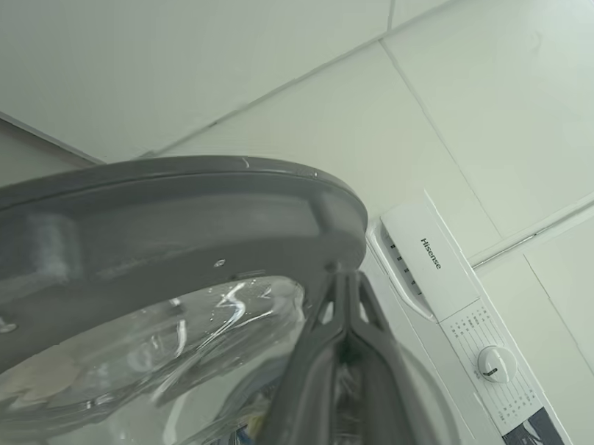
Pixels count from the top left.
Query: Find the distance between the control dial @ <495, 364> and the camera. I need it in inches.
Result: 15.7
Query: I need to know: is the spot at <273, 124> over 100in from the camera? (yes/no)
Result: no
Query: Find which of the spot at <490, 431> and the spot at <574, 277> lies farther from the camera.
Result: spot at <574, 277>
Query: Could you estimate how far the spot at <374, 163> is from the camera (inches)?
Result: 48.5
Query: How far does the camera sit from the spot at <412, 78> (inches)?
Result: 49.3
